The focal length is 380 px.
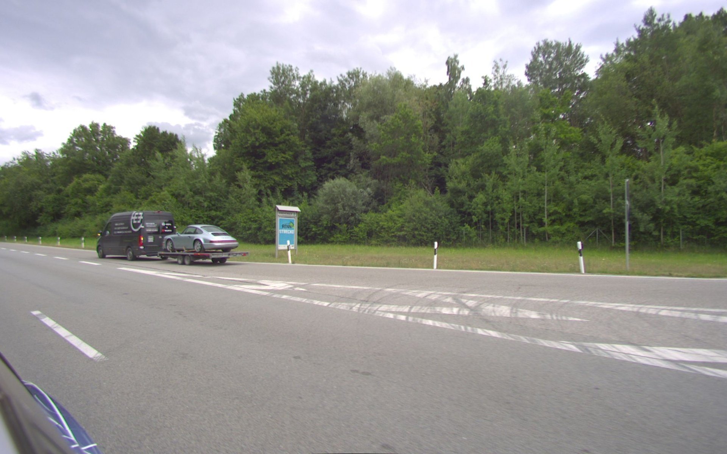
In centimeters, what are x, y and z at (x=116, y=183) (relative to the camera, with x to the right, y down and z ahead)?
(-3807, -647, 5966)

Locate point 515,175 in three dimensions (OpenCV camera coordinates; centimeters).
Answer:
(1230, -380, 2940)

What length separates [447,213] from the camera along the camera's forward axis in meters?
31.3

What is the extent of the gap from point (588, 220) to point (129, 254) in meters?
28.7

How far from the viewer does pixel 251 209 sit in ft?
137

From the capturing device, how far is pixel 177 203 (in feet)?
153

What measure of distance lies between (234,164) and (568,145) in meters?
35.3

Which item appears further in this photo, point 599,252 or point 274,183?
point 274,183

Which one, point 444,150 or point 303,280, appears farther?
point 444,150

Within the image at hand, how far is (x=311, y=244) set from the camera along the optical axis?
1513 inches

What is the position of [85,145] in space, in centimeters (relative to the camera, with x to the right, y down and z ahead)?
(-4792, -1374, 6648)

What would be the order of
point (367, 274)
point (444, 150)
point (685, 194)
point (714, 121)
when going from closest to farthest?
point (367, 274)
point (685, 194)
point (714, 121)
point (444, 150)

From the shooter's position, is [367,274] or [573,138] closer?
[367,274]

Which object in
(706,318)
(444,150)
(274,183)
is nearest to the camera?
(706,318)

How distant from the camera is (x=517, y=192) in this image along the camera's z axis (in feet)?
99.3

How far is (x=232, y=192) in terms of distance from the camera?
44.3m

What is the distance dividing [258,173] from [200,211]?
8.28 m

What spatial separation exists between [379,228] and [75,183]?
53.8 meters

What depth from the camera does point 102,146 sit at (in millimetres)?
68524

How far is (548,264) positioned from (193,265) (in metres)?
16.1

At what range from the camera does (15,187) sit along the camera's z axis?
6880 cm

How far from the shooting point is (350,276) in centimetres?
1201

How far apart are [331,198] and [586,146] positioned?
27.3 meters
